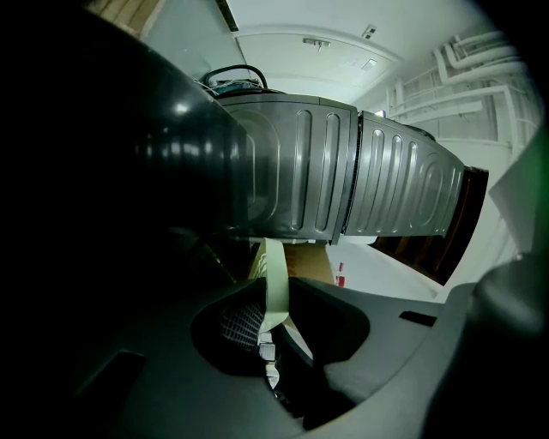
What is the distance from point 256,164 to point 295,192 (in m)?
0.166

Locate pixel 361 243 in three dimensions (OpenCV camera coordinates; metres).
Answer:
(0.430, 0.130, 0.567)

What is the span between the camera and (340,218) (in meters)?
0.472

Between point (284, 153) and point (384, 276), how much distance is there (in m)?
1.844

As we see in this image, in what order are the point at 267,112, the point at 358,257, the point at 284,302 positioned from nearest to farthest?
the point at 284,302
the point at 267,112
the point at 358,257

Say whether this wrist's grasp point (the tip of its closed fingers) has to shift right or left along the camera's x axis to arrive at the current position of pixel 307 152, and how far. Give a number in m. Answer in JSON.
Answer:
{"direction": "right", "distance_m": 0.100}

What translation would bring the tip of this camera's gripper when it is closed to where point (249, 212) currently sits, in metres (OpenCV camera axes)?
(-0.106, -0.072, 0.380)

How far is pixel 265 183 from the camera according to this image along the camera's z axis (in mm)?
443

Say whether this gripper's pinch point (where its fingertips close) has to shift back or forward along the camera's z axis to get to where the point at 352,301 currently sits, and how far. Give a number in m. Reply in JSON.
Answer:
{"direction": "back", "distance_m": 0.055}

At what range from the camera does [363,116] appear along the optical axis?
0.329 metres

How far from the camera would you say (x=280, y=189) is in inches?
17.62

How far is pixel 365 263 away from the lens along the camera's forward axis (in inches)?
58.66

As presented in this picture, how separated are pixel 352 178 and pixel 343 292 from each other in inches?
18.60

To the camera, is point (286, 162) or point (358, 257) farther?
point (358, 257)

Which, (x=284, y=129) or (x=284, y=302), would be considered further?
(x=284, y=129)

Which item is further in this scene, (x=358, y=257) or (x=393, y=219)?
(x=358, y=257)

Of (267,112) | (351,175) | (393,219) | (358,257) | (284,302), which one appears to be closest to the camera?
(284,302)

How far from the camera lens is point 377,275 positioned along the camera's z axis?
1276 mm

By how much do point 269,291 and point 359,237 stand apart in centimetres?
59.7

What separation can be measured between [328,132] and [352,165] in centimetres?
13.7

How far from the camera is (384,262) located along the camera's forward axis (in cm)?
146.6

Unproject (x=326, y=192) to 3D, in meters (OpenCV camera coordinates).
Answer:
(0.184, -0.088, 0.440)

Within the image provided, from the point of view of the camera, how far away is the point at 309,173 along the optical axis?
420mm

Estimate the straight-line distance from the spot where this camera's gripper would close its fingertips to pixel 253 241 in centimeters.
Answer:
45.1

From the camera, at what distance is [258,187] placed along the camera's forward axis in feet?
1.476

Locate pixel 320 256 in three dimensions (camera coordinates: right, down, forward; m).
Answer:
(0.272, 0.238, 0.731)

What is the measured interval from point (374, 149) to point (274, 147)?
358mm
